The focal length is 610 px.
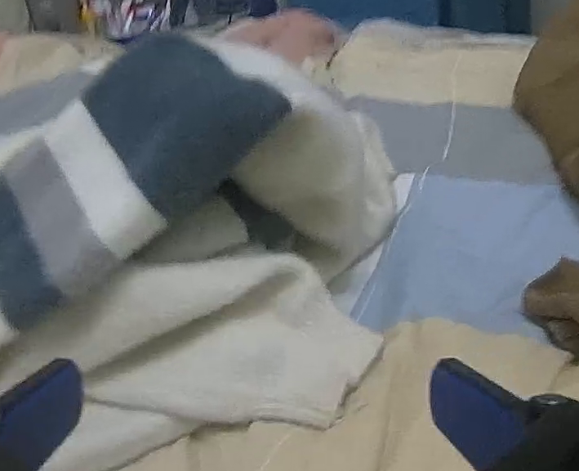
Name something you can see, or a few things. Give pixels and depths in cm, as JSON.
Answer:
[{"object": "patchwork bedspread", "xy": [452, 239], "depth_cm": 39.1}]

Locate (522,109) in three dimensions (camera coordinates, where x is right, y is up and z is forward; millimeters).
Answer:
(214, 114, 521)

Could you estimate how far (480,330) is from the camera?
0.316m

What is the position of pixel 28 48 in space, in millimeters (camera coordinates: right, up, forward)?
(-372, 267, 783)

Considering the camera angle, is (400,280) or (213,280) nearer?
(213,280)

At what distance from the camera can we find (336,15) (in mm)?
1359

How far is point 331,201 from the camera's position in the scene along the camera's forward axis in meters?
0.344

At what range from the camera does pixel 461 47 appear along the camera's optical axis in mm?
668

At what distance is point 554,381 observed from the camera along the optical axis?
0.279m

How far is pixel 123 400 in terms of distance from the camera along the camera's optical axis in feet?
0.999

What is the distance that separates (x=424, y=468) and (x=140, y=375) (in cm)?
15.5

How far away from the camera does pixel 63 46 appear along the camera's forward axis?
815 millimetres

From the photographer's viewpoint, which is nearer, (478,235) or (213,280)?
(213,280)

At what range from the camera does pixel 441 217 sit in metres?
0.414

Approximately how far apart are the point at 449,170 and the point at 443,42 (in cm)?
29.3

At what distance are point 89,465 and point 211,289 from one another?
4.36 inches

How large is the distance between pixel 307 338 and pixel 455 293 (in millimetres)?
93

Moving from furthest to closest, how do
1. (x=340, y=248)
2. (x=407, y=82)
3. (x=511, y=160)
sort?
1. (x=407, y=82)
2. (x=511, y=160)
3. (x=340, y=248)
